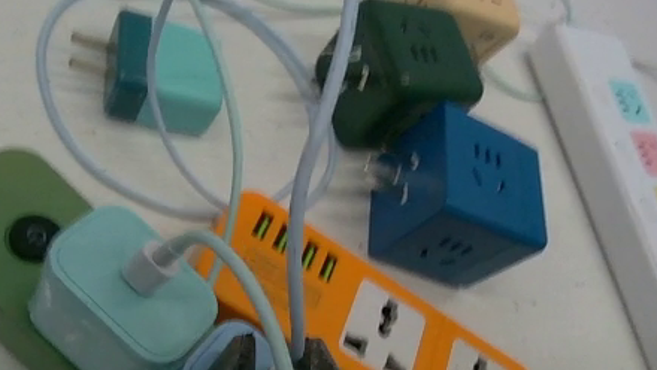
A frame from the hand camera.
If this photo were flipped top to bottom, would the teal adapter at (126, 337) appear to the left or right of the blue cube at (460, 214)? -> left
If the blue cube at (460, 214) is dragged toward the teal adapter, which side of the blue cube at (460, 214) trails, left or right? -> right
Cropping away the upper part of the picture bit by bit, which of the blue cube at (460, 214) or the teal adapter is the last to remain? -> the teal adapter
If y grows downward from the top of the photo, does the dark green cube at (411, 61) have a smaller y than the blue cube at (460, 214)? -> yes
